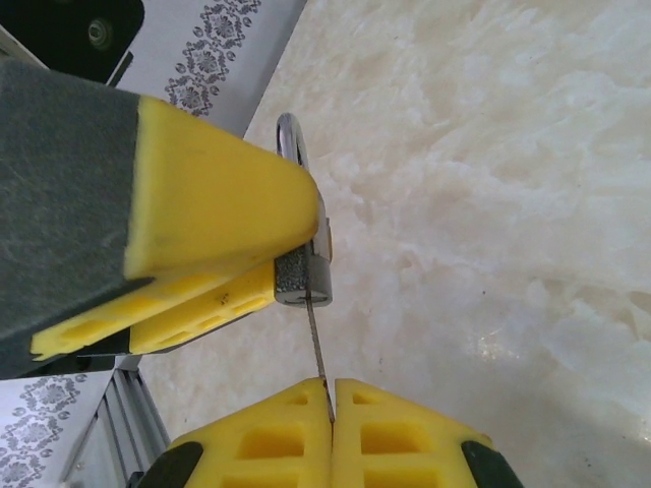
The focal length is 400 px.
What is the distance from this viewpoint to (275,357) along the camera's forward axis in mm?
341

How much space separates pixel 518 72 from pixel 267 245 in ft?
0.836

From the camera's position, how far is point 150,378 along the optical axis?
511 mm

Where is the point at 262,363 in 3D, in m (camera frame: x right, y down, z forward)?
(-0.055, 0.101, 0.349)

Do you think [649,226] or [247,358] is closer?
[649,226]

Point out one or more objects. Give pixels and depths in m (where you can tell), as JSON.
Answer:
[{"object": "dark padlock", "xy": [302, 276], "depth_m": 0.088}, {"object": "key", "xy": [313, 340]}]

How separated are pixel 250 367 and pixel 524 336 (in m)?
0.240

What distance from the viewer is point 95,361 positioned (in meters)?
0.126

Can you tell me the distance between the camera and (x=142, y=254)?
66 mm

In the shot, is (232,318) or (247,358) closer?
(232,318)

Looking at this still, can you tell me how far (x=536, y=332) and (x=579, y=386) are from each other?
0.030 meters

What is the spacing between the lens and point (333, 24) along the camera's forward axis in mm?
485

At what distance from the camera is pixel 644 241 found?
0.582 ft

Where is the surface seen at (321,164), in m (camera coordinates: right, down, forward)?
(-0.004, -0.083, 0.394)

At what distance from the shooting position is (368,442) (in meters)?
0.072

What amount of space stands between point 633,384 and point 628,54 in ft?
0.562

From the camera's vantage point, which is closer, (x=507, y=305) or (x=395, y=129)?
(x=507, y=305)

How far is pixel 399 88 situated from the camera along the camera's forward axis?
34.6 cm
